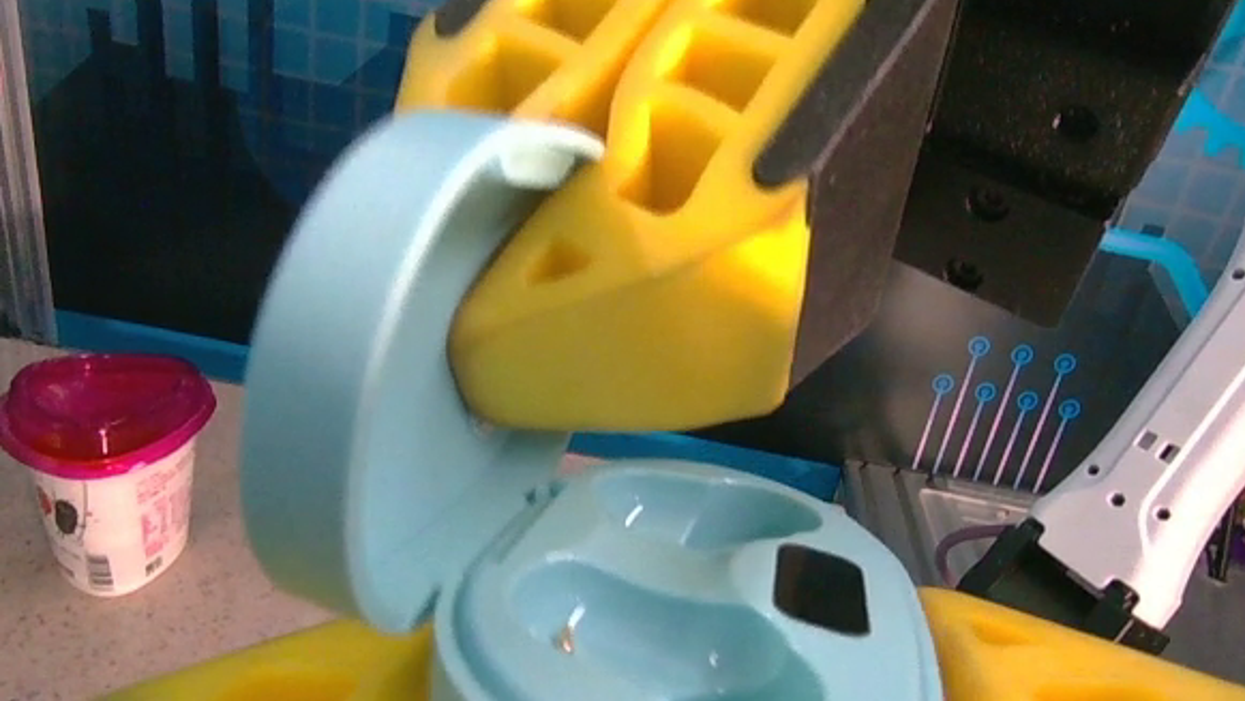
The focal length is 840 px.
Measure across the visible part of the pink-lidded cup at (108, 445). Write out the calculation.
Actual span ≈ 12.8 cm
Endpoints: (108, 356), (108, 594)
Span in the image = 594 - 356 = 238 px
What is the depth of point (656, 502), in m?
0.095
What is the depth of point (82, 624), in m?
0.429
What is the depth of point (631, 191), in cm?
8.5
